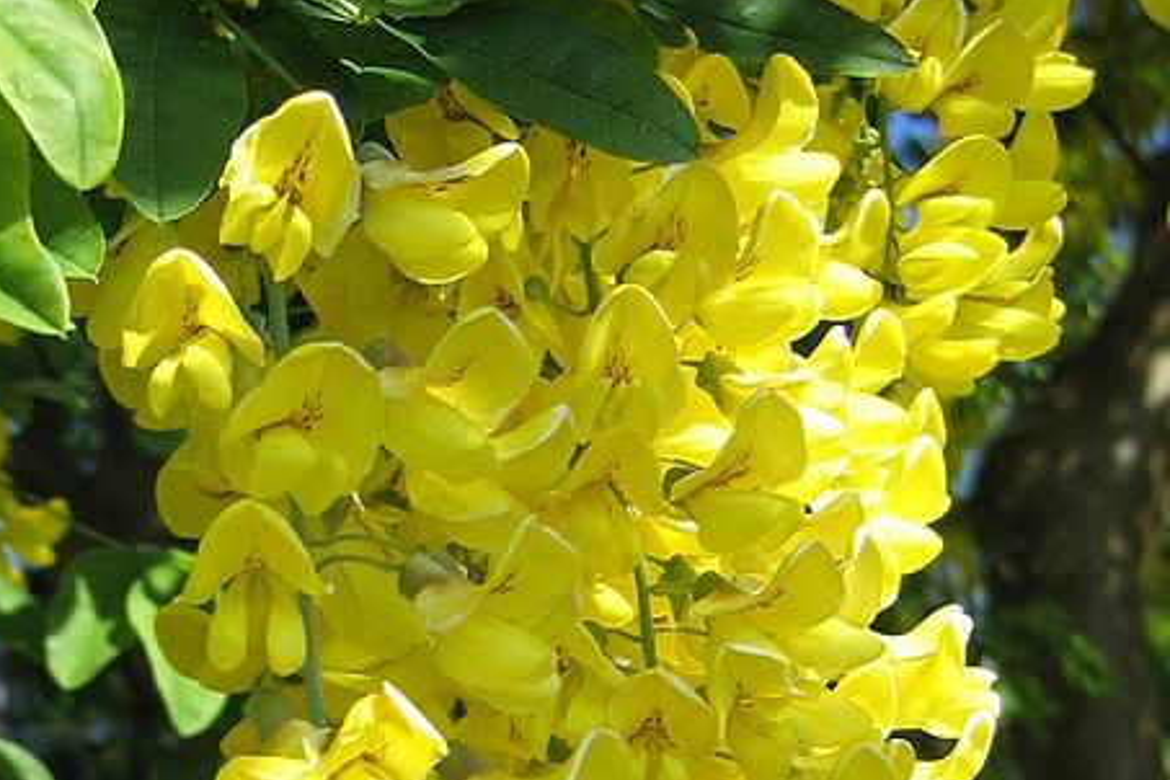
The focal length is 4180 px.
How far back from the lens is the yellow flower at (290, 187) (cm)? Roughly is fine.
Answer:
45
